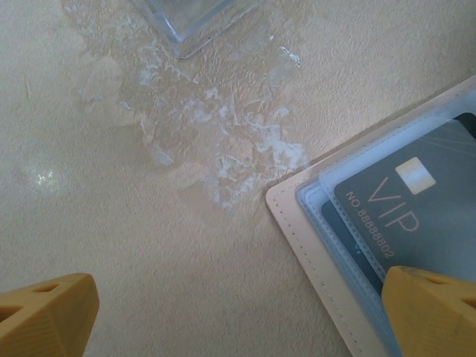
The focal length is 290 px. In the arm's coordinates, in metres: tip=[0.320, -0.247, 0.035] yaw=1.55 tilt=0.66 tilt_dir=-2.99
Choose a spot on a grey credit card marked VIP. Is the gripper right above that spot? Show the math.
Grey credit card marked VIP: at (405, 211)
Where the gripper would land: (243, 274)
Gap right in the picture: about 0.057 m
Gap up in the picture: about 0.023 m
Picture right, in the arm's axes = (cos(yaw), sin(yaw)) = (cos(1.55), sin(1.55)) = (0.021, 1.000)
Picture up, in the arm's axes = (-sin(yaw), cos(yaw)) = (-1.000, 0.021)
Move = gap right * picture right + gap up * picture up = 0.057 * (0.021, 1.000) + 0.023 * (-1.000, 0.021) = (-0.022, 0.057) m
New position = tip + move = (0.320, -0.247) + (-0.022, 0.057) = (0.298, -0.190) m
Length of the move = sqrt((-0.022)^2 + 0.057^2) = 0.061 m
Lined up (within 0.02 m)? 0.061 >= 0.02, so no
